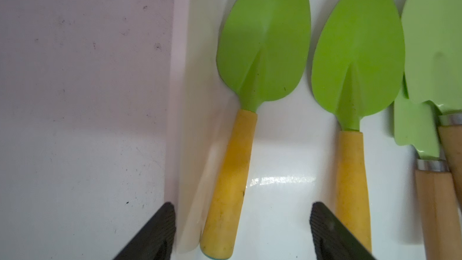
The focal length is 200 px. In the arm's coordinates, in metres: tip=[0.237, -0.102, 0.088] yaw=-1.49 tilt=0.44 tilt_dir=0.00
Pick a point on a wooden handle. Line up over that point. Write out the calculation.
Wooden handle: pixel (445, 258)
Going straight down, the gripper lands at: (239, 177)
Offset right in the picture ≈ 0.151 m
Offset up in the picture ≈ -0.058 m
Picture right, in the arm's axes = (cos(yaw), sin(yaw)) = (cos(-1.49), sin(-1.49)) = (0.081, -0.997)
Picture up, in the arm's axes = (-sin(yaw), cos(yaw)) = (0.997, 0.081)
Move = offset right × picture right + offset up × picture up = 0.151 × (0.081, -0.997) + (-0.058) × (0.997, 0.081) = (-0.046, -0.155) m
Target = tip + move = (0.237, -0.102) + (-0.046, -0.155) = (0.191, -0.257) m
Length of the move = √((-0.046)² + (-0.155)²) = 0.162 m
Lined up before moving (within 0.02 m)? 0.162 ≥ 0.02, so no
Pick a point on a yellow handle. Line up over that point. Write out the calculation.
Yellow handle: pixel (222, 220)
Going straight down, the gripper lands at: (239, 177)
Offset right in the picture ≈ -0.012 m
Offset up in the picture ≈ -0.026 m
Picture right, in the arm's axes = (cos(yaw), sin(yaw)) = (cos(-1.49), sin(-1.49)) = (0.081, -0.997)
Picture up, in the arm's axes = (-sin(yaw), cos(yaw)) = (0.997, 0.081)
Move = offset right × picture right + offset up × picture up = -0.012 × (0.081, -0.997) + (-0.026) × (0.997, 0.081) = (-0.027, 0.010) m
Target = tip + move = (0.237, -0.102) + (-0.027, 0.010) = (0.210, -0.092) m
Length of the move = √((-0.027)² + 0.010²) = 0.029 m
Lined up before moving (within 0.02 m)? 0.029 ≥ 0.02, so no
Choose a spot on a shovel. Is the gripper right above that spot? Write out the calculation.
Shovel: pixel (263, 45)
Going straight down, the gripper lands at: (239, 177)
Offset right in the picture ≈ 0.019 m
Offset up in the picture ≈ 0.091 m
Picture right, in the arm's axes = (cos(yaw), sin(yaw)) = (cos(-1.49), sin(-1.49)) = (0.081, -0.997)
Picture up, in the arm's axes = (-sin(yaw), cos(yaw)) = (0.997, 0.081)
Move = offset right × picture right + offset up × picture up = 0.019 × (0.081, -0.997) + 0.091 × (0.997, 0.081) = (0.092, -0.012) m
Target = tip + move = (0.237, -0.102) + (0.092, -0.012) = (0.329, -0.114) m
Length of the move = √(0.092² + (-0.012)²) = 0.093 m
Lined up (within 0.02 m)? 0.093 ≥ 0.02, so no
